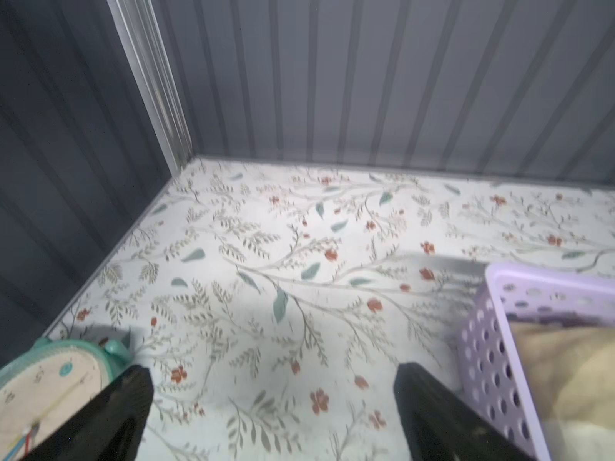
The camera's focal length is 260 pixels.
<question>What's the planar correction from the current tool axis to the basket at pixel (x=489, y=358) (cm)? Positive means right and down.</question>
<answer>(15.3, 6.8)</answer>
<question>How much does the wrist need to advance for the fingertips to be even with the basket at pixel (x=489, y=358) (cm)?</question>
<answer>5.9</answer>
